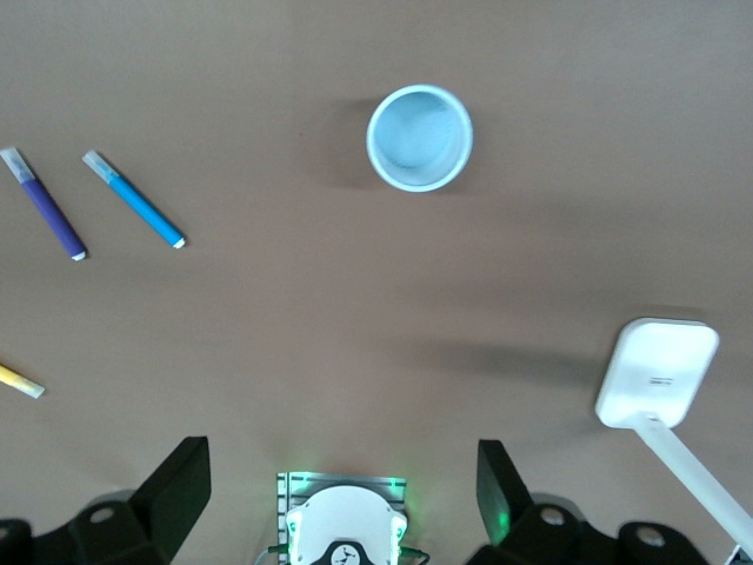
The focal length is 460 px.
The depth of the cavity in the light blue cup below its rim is 9 cm.
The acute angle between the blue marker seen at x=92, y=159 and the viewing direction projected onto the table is 40 deg.
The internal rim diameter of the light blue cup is 8 cm.
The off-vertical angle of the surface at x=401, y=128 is 90 deg.
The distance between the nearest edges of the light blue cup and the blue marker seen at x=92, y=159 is 24 cm.
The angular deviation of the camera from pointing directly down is 24 deg.
